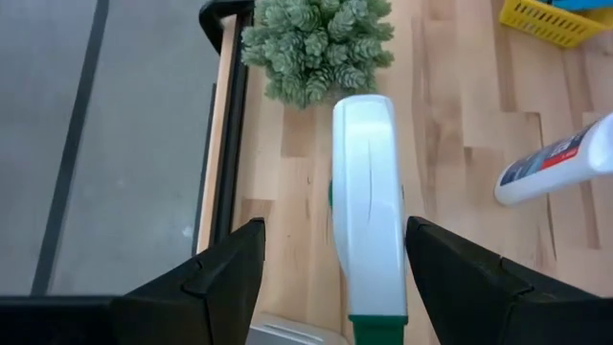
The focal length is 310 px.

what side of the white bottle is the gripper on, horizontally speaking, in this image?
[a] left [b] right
a
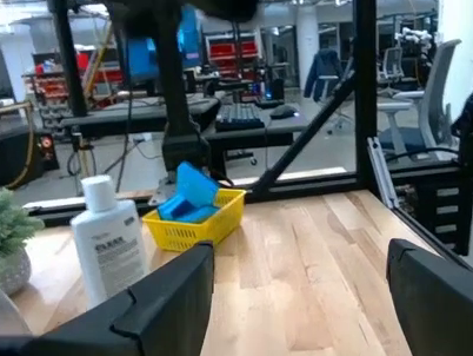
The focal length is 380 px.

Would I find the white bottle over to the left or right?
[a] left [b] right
a
